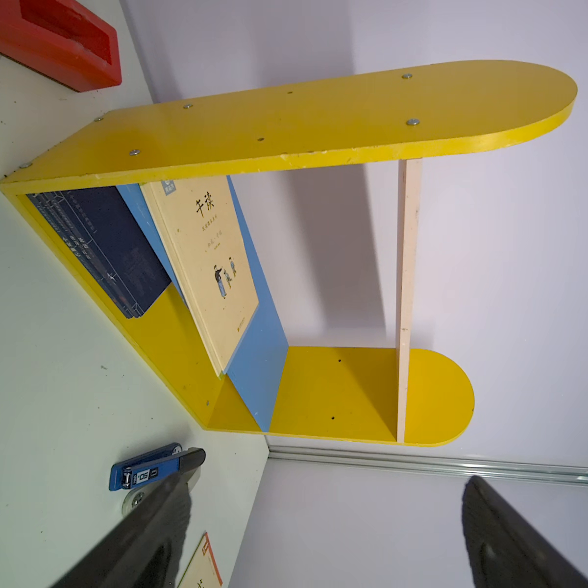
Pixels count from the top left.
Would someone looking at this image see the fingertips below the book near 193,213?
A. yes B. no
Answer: A.
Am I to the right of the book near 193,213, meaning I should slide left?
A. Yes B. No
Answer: A.
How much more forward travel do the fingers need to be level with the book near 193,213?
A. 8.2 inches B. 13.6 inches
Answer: B.
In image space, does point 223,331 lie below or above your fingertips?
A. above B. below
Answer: A.
